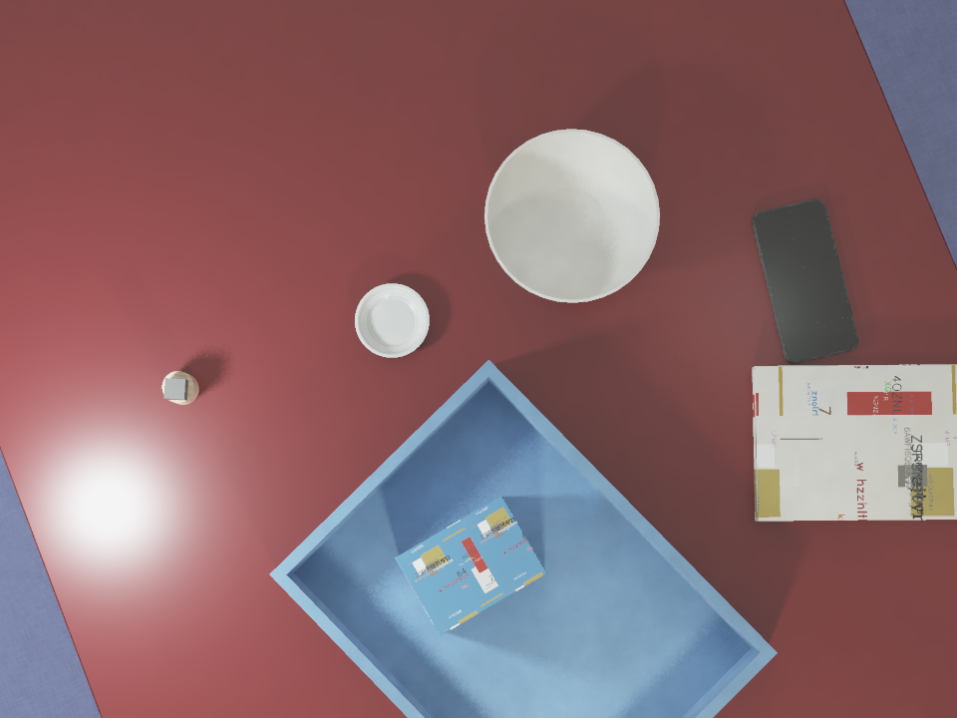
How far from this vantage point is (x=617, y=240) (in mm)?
2070

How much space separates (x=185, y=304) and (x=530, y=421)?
1.232 ft

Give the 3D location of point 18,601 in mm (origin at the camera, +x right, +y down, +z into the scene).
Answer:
(-627, 331, 2766)

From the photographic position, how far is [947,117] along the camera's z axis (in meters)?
2.807

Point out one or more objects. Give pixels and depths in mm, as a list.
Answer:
- block (175, 389): 2015 mm

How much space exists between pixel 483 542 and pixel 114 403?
41.3 cm

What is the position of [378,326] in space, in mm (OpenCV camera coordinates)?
(-102, -33, 2070)

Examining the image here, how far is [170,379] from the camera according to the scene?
2.015 m

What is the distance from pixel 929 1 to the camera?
2820mm

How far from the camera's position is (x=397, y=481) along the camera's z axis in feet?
6.752

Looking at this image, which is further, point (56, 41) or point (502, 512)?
point (56, 41)

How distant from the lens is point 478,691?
2.040 metres

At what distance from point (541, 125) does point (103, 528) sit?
1.996 feet

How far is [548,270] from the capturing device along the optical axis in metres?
2.066

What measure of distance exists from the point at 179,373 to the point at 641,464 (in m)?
0.475

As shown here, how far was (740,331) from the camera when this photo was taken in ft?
6.791
